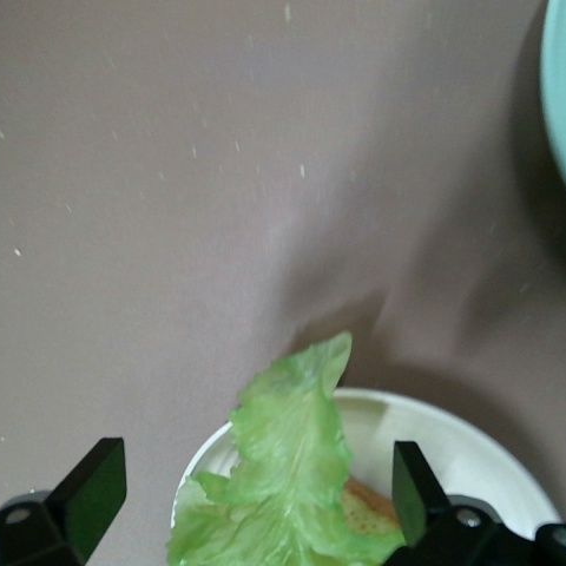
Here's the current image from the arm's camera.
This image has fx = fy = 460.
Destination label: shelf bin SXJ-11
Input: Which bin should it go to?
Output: It should go to shelf bin SXJ-11.
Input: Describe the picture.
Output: A robot gripper is over a white dish holding a green leaf and something browned, with part of a light teal object at the upper right.
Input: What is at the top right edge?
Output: It is part of a light teal object with a curved edge.
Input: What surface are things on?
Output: They are on a plain, brownish-grey surface with small pale specks.
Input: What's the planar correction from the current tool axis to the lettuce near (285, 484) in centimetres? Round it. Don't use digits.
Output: One centimetre right, four centimetres down
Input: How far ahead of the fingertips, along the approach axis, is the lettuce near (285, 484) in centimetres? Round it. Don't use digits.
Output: Four centimetres
